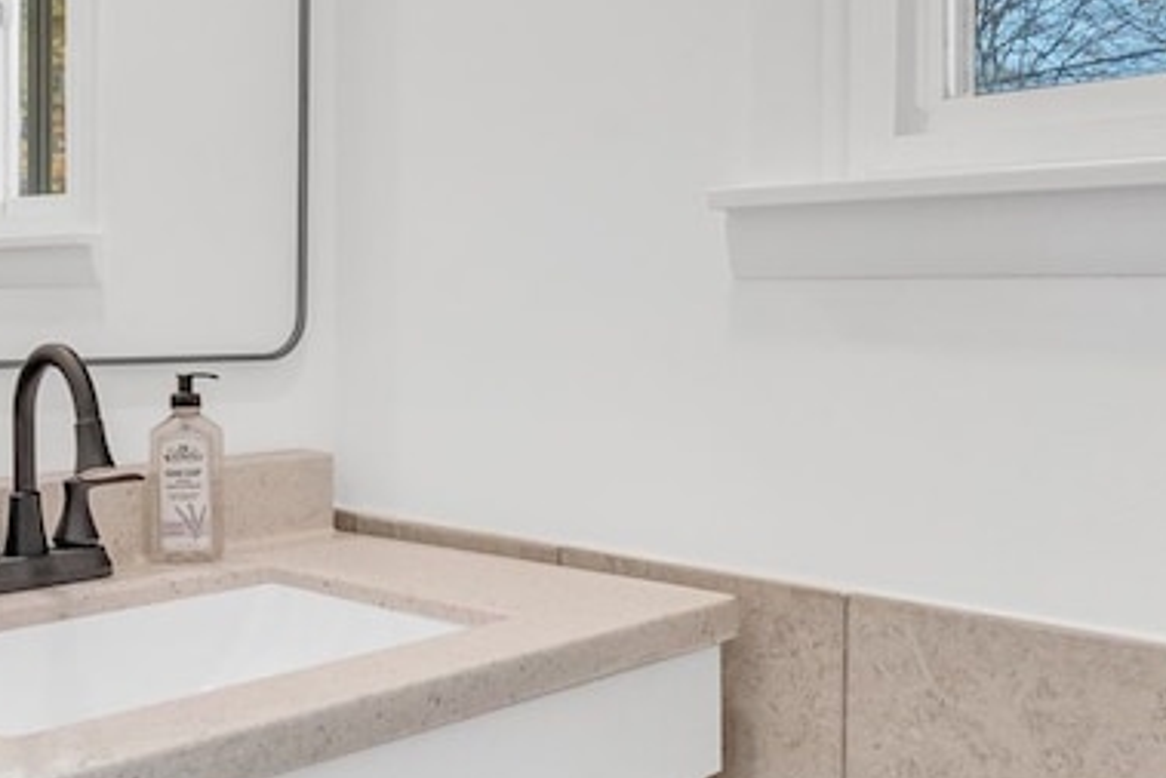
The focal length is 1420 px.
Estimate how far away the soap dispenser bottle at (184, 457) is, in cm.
144.2
